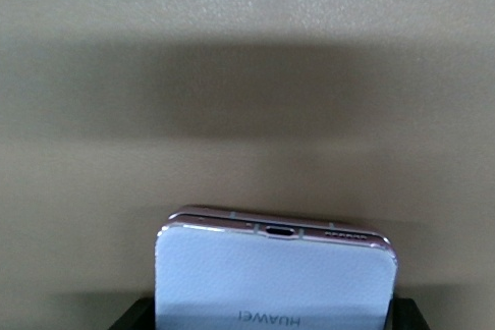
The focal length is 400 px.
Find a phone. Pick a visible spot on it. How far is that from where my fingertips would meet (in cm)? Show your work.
Where the fingertips would meet: at (276, 307), depth ≈ 16.4 cm
Phone: at (272, 304), depth ≈ 12.6 cm
Ahead = object depth - fingertip depth = 12.6 - 16.4 = -3.8 cm
Right of the fingertips ≈ 0.1 cm
Down from the fingertips ≈ -1.5 cm
Distance = √(ahead² + right² + down²) = √((-3.8)² + 0.1² + (-1.5)²) = 4.1 cm
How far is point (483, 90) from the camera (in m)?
0.121
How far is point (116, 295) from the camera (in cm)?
13.6
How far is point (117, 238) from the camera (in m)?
0.129
